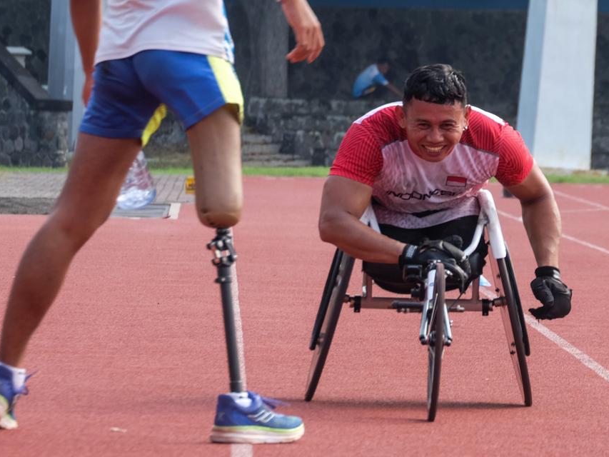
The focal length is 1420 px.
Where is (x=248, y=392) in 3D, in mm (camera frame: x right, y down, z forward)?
(-169, 498, 4309)

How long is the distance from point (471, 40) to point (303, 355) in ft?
79.5

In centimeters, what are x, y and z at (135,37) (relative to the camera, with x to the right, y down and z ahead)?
(-51, -57, 425)

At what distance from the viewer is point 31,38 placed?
27439mm

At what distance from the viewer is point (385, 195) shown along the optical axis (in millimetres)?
5394

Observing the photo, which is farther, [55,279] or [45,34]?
[45,34]

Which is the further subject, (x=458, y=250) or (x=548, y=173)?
(x=548, y=173)

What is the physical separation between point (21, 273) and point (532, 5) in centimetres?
1838

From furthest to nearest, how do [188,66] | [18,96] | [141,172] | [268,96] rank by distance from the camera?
1. [268,96]
2. [18,96]
3. [141,172]
4. [188,66]

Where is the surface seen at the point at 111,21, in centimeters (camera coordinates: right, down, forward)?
(-59, -63, 432)

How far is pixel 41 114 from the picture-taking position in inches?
821

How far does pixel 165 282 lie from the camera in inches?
350

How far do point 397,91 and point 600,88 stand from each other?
202 inches

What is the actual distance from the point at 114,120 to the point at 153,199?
10.6 meters

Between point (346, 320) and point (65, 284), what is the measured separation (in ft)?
6.57

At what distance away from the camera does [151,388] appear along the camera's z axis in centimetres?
551

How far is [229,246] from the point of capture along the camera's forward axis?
4.25 m

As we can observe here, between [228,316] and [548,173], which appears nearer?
[228,316]

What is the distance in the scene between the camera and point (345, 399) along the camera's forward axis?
17.8 ft

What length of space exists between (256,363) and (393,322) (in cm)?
149

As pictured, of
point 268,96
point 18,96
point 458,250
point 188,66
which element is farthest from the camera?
point 268,96

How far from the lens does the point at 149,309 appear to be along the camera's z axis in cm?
774

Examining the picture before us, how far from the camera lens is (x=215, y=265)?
429cm
